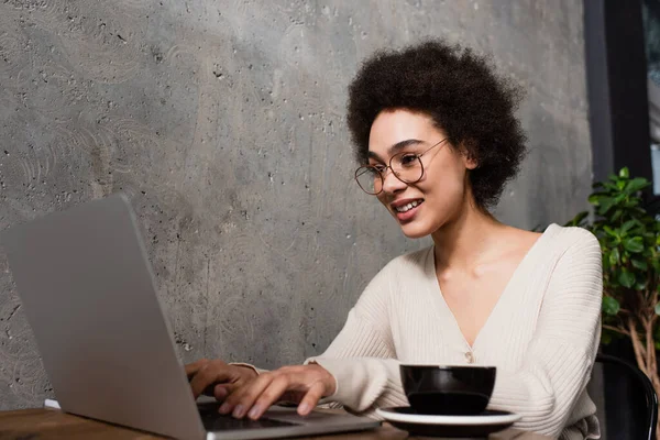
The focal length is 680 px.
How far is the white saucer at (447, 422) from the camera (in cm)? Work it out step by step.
Edge pixels: (376, 413), (519, 418)
Actual span ≈ 14.9 cm
Apparent span = √((519 − 376)² + (418 − 413)²) = 143 px
Depth = focal length × actual span / apparent span = 680 × 14.9 / 143 = 70.9 cm
